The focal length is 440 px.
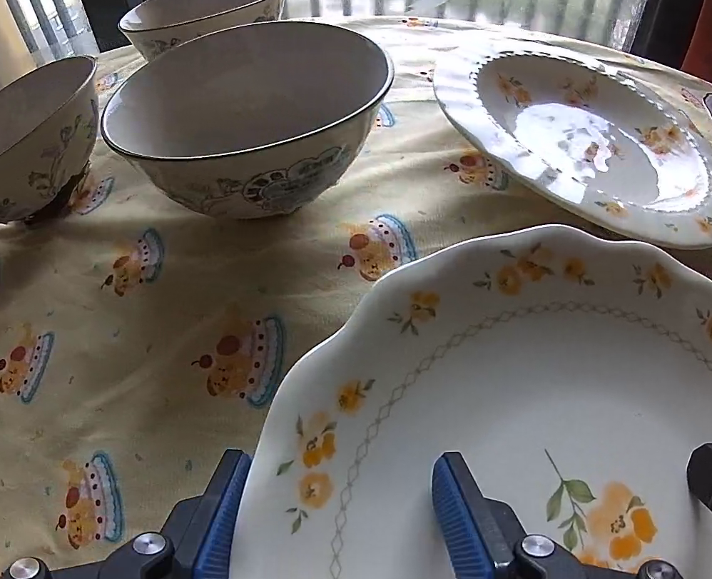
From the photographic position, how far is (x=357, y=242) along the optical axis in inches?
7.73

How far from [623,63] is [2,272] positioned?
0.552m

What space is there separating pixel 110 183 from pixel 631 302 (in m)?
0.280

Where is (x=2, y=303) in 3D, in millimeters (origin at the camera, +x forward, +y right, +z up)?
(186, -196, -1)

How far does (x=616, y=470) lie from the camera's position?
12.0 centimetres

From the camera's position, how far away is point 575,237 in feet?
0.464

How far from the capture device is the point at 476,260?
137 mm

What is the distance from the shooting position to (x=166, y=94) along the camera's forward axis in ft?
0.628

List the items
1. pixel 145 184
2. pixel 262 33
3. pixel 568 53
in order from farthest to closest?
pixel 568 53 > pixel 145 184 > pixel 262 33

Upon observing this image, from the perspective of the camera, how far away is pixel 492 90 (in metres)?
0.252

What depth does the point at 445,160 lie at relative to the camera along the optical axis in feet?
0.778

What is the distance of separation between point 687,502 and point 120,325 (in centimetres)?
24.3

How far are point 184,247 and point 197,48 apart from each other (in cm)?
10.9

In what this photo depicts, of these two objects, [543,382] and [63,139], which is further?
[63,139]

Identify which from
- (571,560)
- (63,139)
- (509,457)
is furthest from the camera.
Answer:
(63,139)

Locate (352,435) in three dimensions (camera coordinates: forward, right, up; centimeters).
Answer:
(11.6, -0.1, -4.0)

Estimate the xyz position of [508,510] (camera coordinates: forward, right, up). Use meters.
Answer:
(0.085, 0.035, -0.048)

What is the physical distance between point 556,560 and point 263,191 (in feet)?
0.478

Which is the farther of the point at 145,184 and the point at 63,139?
the point at 145,184

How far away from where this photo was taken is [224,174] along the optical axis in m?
0.143

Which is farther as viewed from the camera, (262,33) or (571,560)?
(262,33)

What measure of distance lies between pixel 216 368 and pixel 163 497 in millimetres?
55

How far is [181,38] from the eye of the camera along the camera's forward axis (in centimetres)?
23.2
